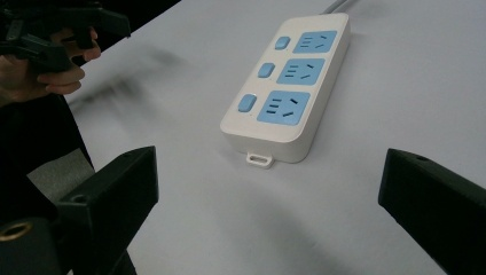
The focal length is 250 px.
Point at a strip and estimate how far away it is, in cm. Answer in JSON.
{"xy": [289, 86], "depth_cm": 20.5}
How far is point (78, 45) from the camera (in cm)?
31.7
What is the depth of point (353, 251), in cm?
14.3
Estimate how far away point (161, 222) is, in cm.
20.2
